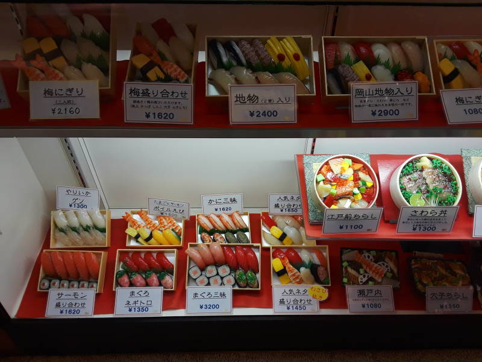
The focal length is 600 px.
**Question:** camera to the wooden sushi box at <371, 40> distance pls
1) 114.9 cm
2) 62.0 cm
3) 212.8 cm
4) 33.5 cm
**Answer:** 1

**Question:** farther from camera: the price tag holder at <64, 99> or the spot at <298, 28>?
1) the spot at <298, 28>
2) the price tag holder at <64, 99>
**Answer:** 1

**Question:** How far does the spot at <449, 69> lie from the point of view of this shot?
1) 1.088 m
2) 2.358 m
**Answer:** 1

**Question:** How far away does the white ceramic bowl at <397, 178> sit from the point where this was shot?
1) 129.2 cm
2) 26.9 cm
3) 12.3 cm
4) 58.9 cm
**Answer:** 1

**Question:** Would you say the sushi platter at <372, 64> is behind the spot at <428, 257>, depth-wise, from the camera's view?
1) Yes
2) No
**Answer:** 2

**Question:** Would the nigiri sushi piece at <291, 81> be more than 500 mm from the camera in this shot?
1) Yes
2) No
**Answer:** 1

